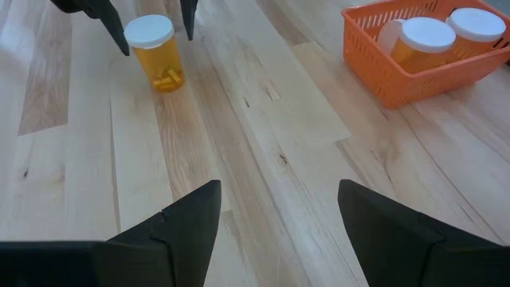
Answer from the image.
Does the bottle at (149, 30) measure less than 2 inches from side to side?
Yes.
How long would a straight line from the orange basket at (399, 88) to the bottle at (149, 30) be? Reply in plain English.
Just about 9.2 inches.
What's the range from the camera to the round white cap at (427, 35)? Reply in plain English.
About 9.2 inches.
